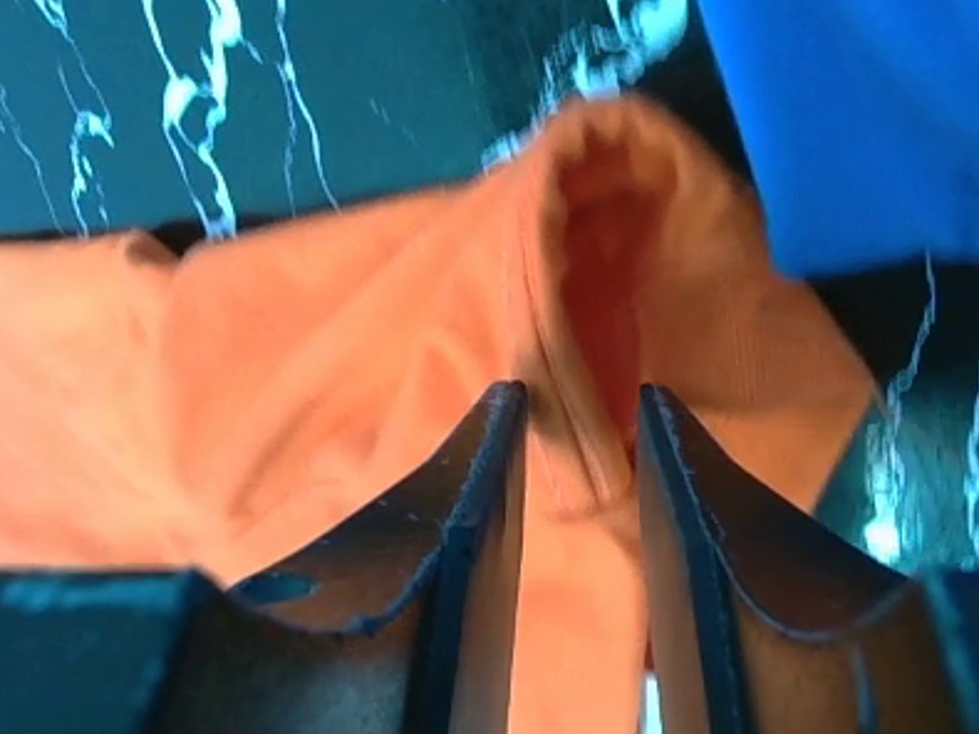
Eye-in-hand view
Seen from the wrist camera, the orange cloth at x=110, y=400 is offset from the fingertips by 14 centimetres to the left.
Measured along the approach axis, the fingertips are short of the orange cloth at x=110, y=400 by 7 centimetres.
